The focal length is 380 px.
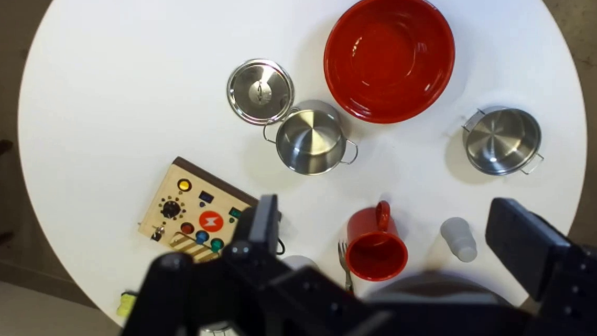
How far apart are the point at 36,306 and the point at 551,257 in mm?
1896

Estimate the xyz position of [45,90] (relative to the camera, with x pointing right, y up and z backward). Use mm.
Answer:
(-382, 118, -595)

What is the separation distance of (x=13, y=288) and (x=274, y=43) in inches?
67.53

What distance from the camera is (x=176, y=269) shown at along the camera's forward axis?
0.105 metres

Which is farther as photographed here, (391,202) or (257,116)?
(391,202)

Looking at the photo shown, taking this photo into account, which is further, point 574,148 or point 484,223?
point 484,223

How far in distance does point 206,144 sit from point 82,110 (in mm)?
196

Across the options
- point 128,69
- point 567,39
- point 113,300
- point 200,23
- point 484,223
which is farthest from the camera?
point 567,39

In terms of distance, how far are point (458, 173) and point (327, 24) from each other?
296 millimetres

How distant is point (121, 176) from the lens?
641 mm

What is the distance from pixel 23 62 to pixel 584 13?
1773 mm

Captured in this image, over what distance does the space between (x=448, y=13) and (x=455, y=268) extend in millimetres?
411

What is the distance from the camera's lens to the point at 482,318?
0.090 metres

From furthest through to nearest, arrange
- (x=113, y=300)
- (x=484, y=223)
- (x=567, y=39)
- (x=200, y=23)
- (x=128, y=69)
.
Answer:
(x=567, y=39) > (x=113, y=300) > (x=484, y=223) > (x=128, y=69) > (x=200, y=23)

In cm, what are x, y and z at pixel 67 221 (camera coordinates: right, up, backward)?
(-40.6, -9.4, -69.0)

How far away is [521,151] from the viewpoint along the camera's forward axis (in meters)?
0.511

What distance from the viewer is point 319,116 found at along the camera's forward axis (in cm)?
51.2

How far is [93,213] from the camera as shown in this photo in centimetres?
67.6

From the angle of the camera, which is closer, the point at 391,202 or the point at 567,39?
the point at 391,202

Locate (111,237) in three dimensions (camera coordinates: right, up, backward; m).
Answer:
(-0.331, -0.124, -0.695)

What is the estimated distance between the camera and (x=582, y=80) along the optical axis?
3.762 ft

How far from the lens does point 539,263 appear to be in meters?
0.125

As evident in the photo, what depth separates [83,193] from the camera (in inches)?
26.07
